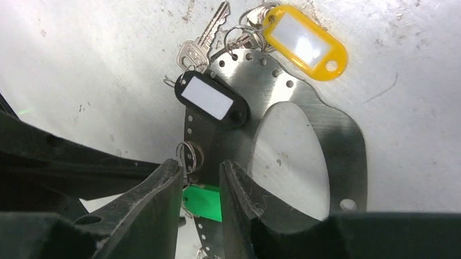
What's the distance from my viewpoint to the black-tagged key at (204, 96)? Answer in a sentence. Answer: The camera sees the black-tagged key at (204, 96) at a depth of 7.1 inches.
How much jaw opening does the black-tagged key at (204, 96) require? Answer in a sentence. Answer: Width-wise, the black-tagged key at (204, 96) comes in at 0.9 inches.
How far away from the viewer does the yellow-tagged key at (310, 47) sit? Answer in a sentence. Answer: The depth at the yellow-tagged key at (310, 47) is 5.9 inches.
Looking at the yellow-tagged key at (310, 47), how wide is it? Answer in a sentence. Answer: The yellow-tagged key at (310, 47) measures 0.8 inches across.
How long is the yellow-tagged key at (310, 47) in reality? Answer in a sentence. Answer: The real-world length of the yellow-tagged key at (310, 47) comes to approximately 2.0 inches.
